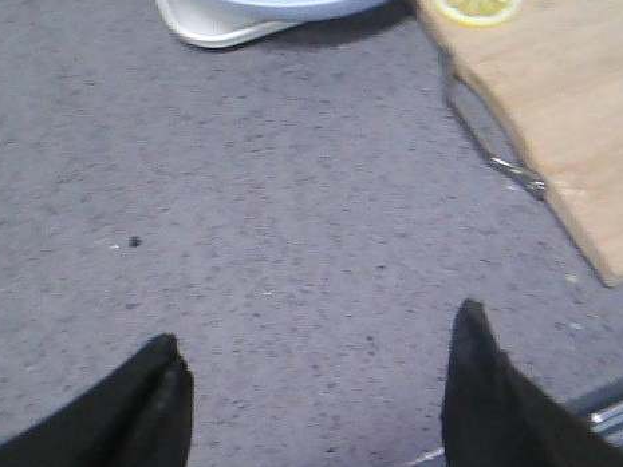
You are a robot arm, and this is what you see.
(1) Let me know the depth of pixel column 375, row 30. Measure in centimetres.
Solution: 44.6 cm
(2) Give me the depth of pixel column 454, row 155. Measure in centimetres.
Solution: 38.9 cm
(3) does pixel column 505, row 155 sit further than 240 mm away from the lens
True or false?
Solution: true
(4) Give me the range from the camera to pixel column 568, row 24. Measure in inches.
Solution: 16.3 in
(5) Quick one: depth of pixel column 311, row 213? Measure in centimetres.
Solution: 37.6 cm
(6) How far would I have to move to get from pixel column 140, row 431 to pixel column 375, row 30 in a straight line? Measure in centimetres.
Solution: 39.4 cm
